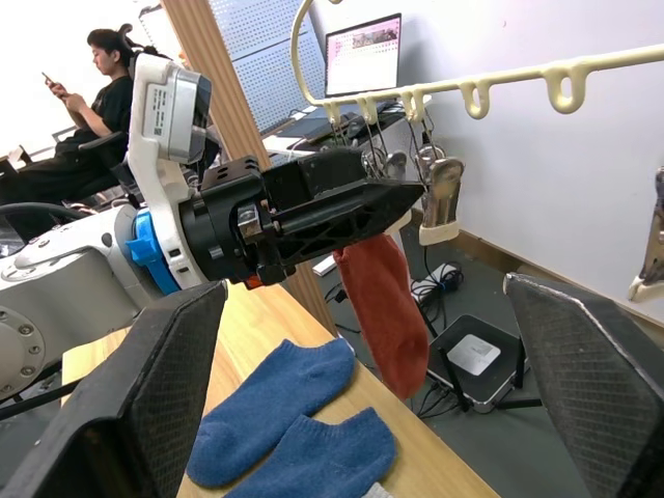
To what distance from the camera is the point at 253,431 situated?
376mm

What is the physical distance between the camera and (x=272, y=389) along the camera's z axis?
1.358 feet

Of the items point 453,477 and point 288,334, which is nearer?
point 453,477

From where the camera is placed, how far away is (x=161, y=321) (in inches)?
2.96

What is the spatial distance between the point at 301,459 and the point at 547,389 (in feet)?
1.013

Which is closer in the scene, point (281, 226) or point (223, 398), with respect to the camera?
point (281, 226)

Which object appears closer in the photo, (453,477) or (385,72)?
(453,477)

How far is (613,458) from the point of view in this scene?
6.7 cm

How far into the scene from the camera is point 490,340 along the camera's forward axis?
1.144 meters

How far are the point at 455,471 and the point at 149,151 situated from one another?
302 mm

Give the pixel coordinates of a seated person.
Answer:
(117, 107)

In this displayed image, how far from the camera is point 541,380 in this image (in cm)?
9.1

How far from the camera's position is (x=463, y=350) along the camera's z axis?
1147 millimetres

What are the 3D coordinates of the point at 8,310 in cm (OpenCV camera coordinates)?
(-15.1, 2.8, 18.6)

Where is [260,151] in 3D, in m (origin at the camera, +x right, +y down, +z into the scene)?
(-0.104, -0.137, 0.573)

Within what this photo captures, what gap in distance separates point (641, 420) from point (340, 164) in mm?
177

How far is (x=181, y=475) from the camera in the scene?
7.5cm
